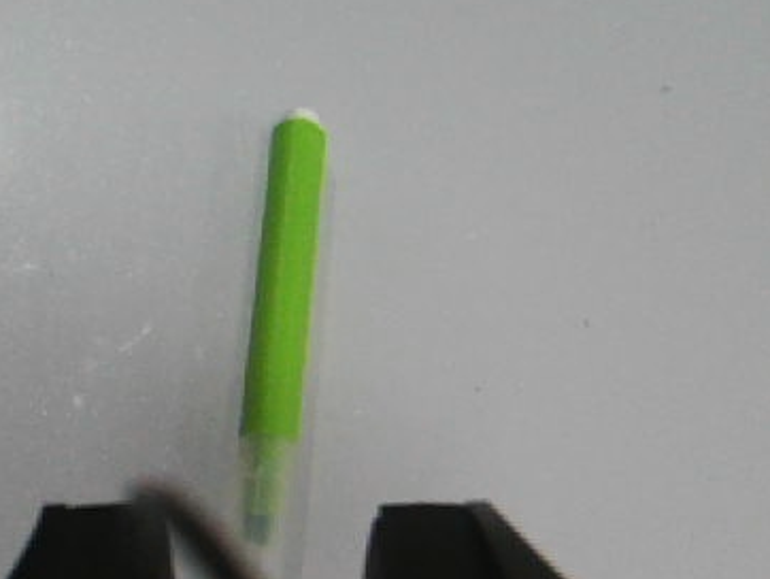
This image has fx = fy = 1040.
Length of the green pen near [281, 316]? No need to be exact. approx. 12 cm
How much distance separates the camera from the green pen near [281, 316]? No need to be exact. approx. 28 cm
